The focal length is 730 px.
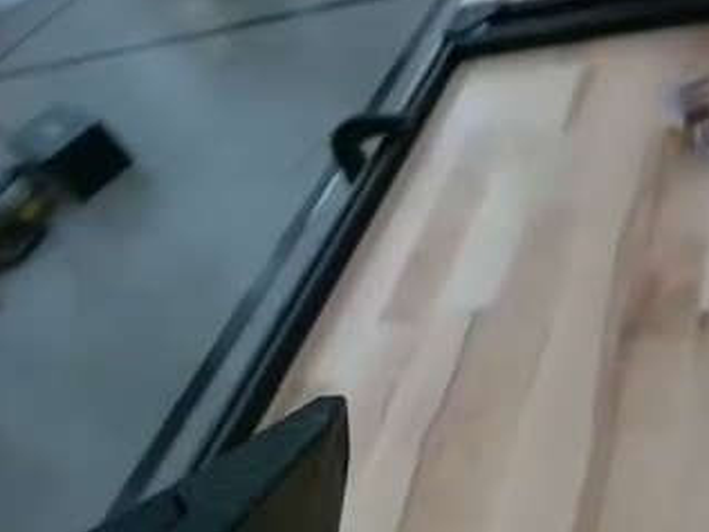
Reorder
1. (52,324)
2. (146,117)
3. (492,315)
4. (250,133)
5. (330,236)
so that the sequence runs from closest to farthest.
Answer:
(492,315), (330,236), (52,324), (250,133), (146,117)

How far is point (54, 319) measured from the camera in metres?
2.821

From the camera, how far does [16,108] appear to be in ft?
14.874

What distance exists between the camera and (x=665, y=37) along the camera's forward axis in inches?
24.23

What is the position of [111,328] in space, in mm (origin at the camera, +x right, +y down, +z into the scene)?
(-804, 215, 2597)

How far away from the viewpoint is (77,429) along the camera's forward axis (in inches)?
90.16

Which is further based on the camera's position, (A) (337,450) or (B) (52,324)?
(B) (52,324)

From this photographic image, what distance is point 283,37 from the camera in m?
3.751

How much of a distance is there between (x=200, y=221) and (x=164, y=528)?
2.817 m

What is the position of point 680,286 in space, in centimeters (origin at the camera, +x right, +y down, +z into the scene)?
(19.9, 1.2, 41.9)

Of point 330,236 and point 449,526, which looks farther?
point 330,236

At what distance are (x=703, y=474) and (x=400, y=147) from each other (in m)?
0.409

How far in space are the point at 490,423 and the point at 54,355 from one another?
8.162ft

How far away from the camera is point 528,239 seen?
0.513m

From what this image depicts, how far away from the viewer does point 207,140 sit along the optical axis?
3301 millimetres

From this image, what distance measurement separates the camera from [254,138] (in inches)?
122.45

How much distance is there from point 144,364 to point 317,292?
191.6 centimetres

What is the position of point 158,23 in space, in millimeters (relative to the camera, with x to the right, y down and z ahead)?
(-1161, -1466, 4703)

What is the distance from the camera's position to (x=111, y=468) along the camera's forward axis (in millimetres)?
2087

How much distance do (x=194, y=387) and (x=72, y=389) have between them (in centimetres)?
51.4

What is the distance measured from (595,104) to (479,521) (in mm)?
373

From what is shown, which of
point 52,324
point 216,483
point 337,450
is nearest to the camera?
point 216,483

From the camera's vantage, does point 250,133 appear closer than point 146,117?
Yes
